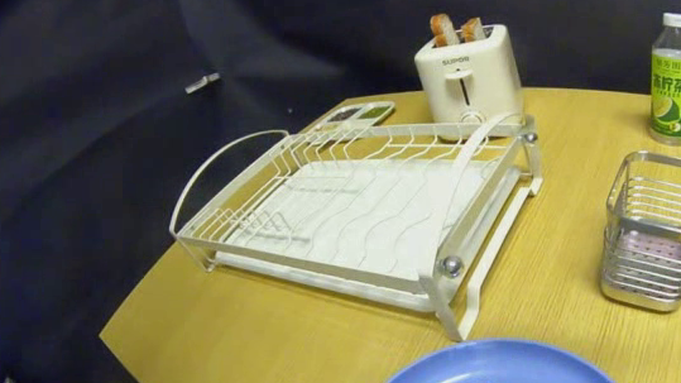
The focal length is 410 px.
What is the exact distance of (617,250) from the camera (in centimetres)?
24.4

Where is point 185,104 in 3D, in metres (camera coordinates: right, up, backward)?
(-0.447, 0.299, -1.073)

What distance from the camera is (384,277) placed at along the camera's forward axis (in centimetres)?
28.1

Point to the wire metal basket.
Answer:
(657,229)

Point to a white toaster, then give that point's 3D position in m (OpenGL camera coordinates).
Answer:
(469,73), at (0.141, 0.173, -0.482)

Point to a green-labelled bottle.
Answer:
[672,81]

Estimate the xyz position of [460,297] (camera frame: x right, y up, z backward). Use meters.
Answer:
(0.099, -0.101, -0.323)

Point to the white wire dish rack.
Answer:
(360, 202)

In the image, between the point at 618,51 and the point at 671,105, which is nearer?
the point at 671,105

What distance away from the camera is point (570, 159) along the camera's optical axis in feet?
1.459

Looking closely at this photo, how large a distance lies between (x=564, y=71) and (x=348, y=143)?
42.5 cm

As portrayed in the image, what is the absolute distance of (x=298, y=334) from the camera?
0.376 meters

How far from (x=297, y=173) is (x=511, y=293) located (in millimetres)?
432

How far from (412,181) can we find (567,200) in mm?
188

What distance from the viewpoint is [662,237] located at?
20.1 cm

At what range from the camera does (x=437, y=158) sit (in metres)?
0.535

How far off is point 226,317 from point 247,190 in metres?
0.291

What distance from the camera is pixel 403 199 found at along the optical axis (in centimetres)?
47.8

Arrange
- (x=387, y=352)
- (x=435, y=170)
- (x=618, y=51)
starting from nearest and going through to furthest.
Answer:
1. (x=387, y=352)
2. (x=435, y=170)
3. (x=618, y=51)

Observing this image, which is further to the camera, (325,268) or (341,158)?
(341,158)

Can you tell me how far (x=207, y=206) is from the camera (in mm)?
572
